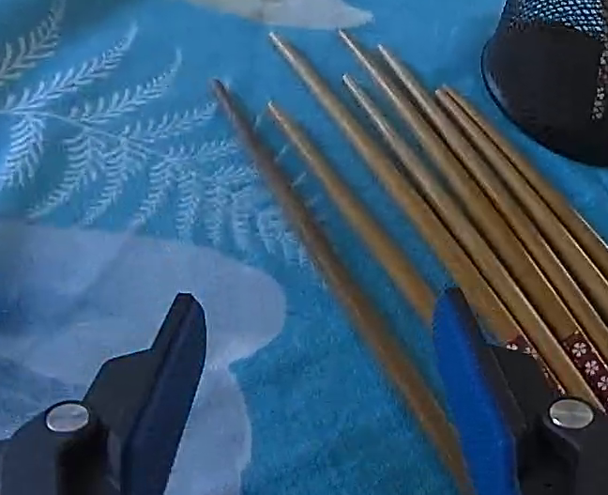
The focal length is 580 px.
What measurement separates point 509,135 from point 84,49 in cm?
16.3

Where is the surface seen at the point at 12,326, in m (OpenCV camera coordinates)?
(-0.079, 0.024, 0.143)

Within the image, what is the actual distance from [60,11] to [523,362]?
0.207m

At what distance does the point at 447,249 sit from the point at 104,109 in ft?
0.398

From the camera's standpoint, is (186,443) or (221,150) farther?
(221,150)

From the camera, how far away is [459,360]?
4.16 inches

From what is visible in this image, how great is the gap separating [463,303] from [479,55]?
5.64 inches

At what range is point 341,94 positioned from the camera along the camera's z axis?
0.658 feet

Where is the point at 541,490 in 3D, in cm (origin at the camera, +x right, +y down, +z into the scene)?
(3.2, 3.5, 7.0)

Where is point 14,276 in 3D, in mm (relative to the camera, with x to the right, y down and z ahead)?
(-82, 11, 150)

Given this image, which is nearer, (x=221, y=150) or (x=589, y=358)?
(x=589, y=358)

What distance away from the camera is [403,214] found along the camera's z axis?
0.176m

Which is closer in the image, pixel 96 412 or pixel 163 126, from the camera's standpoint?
pixel 96 412

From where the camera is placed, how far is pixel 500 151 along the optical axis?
0.193 m

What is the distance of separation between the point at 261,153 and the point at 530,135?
100 millimetres

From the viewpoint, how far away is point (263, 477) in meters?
0.133

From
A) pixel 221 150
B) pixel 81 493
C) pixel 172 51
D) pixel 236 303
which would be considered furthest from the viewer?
pixel 172 51

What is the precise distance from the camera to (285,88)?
20.0 centimetres

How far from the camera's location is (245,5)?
0.732ft

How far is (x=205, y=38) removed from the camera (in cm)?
21.0

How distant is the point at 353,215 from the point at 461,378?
80 mm

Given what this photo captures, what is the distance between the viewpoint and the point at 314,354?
0.151 metres

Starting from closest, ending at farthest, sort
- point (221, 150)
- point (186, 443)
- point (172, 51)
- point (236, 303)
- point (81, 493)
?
point (81, 493)
point (186, 443)
point (236, 303)
point (221, 150)
point (172, 51)
